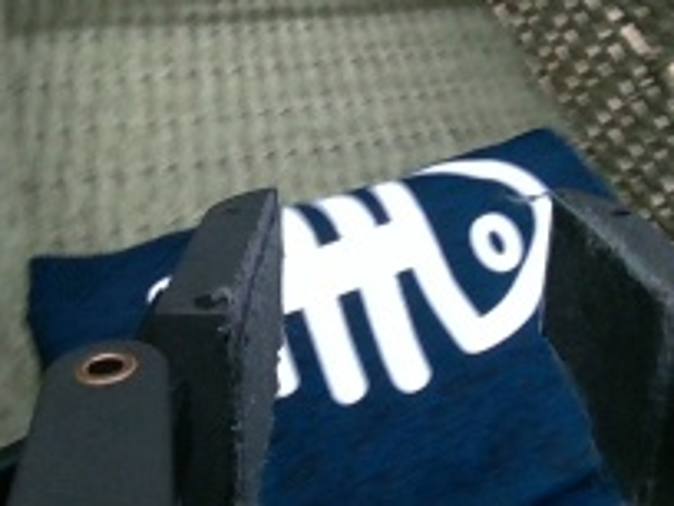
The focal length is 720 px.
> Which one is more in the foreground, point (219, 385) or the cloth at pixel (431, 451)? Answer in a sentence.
Comparing how far point (219, 385) and the cloth at pixel (431, 451) are from the camera, the nearer is point (219, 385).
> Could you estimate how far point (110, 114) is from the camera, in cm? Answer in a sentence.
Point (110, 114) has a depth from the camera of 30.7 centimetres.
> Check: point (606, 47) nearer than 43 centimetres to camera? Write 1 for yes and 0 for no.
1
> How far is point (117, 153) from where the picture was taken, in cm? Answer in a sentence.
Point (117, 153) lies at roughly 29.7 centimetres from the camera.
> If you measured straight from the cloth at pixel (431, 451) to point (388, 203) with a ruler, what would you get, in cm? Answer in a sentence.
The distance separating the cloth at pixel (431, 451) and point (388, 203) is roughly 7.9 centimetres.
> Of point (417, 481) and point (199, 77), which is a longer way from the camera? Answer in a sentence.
Between point (417, 481) and point (199, 77), the greater distance from the camera belongs to point (199, 77).
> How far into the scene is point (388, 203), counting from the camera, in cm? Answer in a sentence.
Point (388, 203) has a depth from the camera of 23.7 centimetres.
